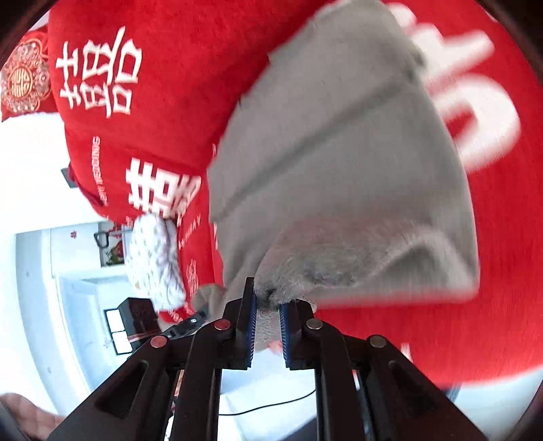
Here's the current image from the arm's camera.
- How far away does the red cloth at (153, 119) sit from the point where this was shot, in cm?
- 39.5 centimetres
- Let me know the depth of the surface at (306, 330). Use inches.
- 3.0 inches
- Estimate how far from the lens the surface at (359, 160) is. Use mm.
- 157 millimetres
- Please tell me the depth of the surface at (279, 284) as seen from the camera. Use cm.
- 11.2 centimetres
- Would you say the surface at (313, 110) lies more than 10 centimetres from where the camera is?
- yes
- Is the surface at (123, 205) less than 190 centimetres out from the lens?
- yes
